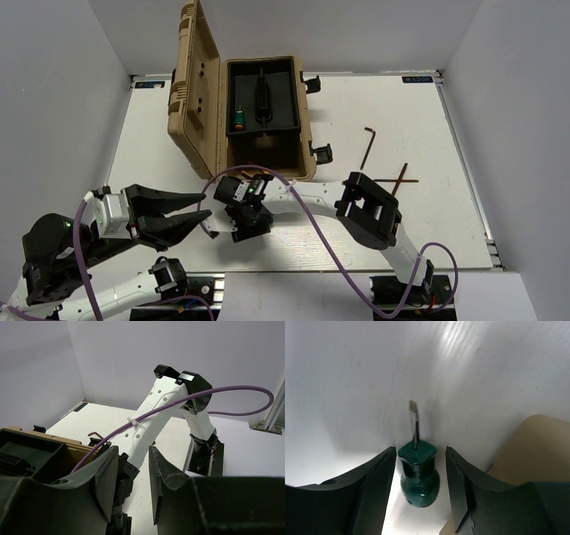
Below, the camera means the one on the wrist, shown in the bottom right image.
- Hey, is the stubby green-handled screwdriver @ column 419, row 474 within 10 millimeters of your fingertips right now? Answer yes or no.
- No
